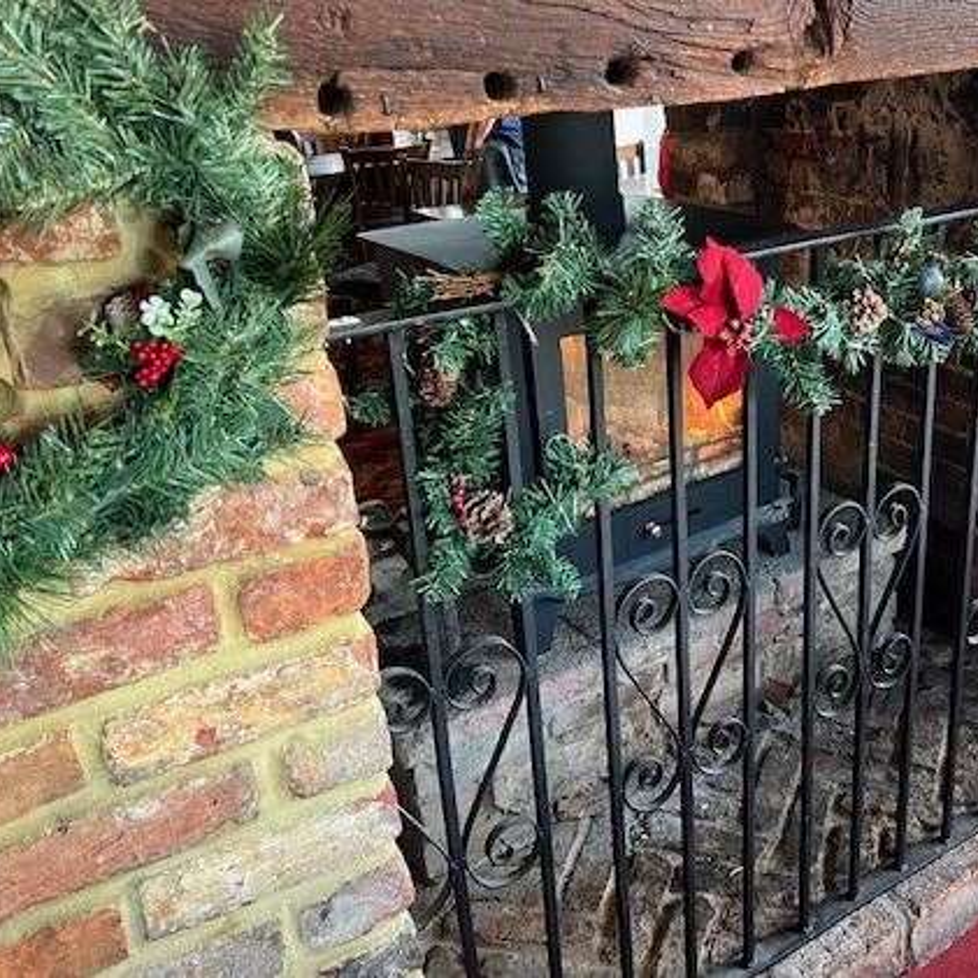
Q1. Tell me the distance from the viewpoint to the vertical iron bar @ <749, 660>. Give it in feet. Tell me briefly.
A1. 7.0 ft.

